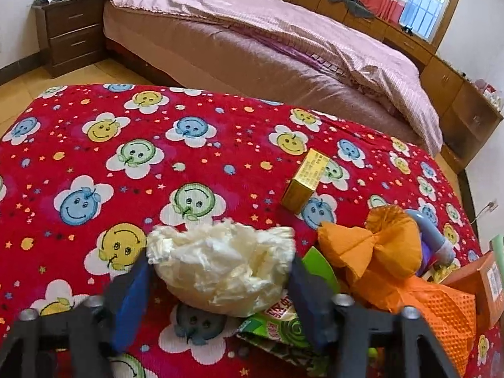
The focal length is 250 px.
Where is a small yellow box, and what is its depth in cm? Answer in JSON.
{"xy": [307, 181], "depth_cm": 15.0}
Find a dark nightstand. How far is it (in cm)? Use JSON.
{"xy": [69, 29], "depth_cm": 105.4}
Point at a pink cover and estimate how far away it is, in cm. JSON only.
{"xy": [265, 21], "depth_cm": 80.0}
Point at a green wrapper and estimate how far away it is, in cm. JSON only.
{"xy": [285, 329], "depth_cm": 11.0}
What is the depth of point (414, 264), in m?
0.10
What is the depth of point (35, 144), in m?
0.16
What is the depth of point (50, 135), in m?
0.17
